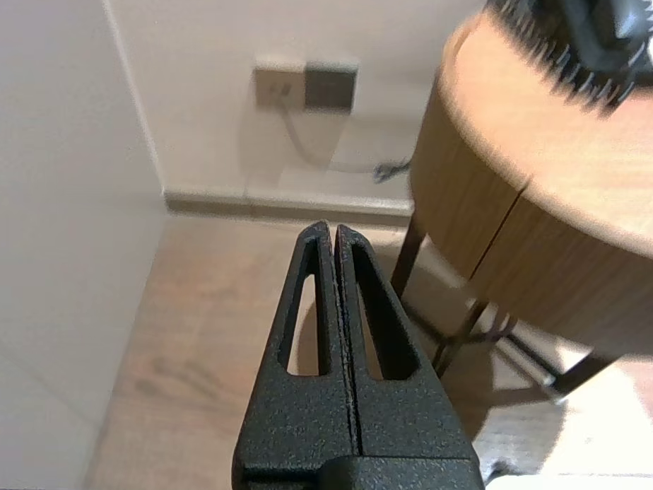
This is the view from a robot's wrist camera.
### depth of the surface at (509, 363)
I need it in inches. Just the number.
35.1

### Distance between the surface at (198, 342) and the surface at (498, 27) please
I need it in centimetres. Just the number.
69.9

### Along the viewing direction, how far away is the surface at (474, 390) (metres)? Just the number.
0.856

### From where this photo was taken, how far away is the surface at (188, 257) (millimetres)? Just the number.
989

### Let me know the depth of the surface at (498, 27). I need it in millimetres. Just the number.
516

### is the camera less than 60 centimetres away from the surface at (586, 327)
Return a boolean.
True

